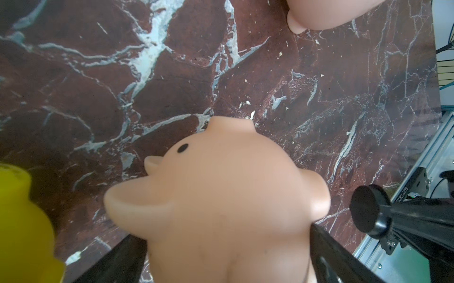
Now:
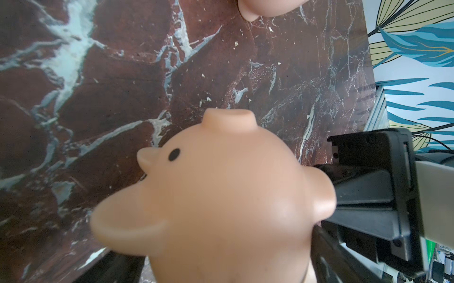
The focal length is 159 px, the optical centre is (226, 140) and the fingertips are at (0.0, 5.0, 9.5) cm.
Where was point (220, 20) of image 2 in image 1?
[268, 32]
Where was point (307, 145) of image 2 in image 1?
[344, 163]
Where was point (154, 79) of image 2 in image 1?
[205, 80]
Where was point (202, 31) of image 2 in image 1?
[251, 41]
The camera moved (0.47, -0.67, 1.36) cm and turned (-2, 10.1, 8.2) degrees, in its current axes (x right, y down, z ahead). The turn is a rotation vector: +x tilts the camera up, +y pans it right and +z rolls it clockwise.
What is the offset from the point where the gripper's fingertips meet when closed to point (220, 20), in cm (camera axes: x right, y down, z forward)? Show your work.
Match in image 1: (268, 32)
Lens distortion: small
With the camera's turn undone = (268, 32) rotated by (2, -10.1, -8.2) degrees = (224, 23)
Parallax in x = 224 - 220 = 4 px, too small to triangulate
Depth by eye ≈ 16.3 cm
Right of the camera ≈ -0.6 cm
Down from the camera ≈ -11.6 cm
From the fingertips = (right, down, depth) - fingertips = (-0.6, -11.6, 16.3) - (0.0, 5.0, 9.5) = (-0.6, -16.6, 6.8) cm
If I closed now, would that point be between the fingertips? no
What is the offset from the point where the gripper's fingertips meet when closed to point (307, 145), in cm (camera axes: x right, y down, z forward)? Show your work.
Match in image 1: (344, 163)
Lens distortion: small
With the camera's turn undone = (344, 163) rotated by (2, -10.1, -8.2) degrees = (306, 142)
Parallax in y = 142 - 145 = -3 px, too small to triangulate
Depth by eye ≈ 27.1 cm
Right of the camera = (x - centre x) × depth / focal length = (307 - 226) × 27.1 / 159 = 13.8 cm
Down from the camera = (y - centre y) × depth / focal length = (145 - 140) × 27.1 / 159 = 0.9 cm
From the fingertips = (right, down, depth) - fingertips = (13.8, 0.9, 27.1) - (0.0, 5.0, 9.5) = (13.8, -4.1, 17.6) cm
If I closed now, would that point be between the fingertips? no
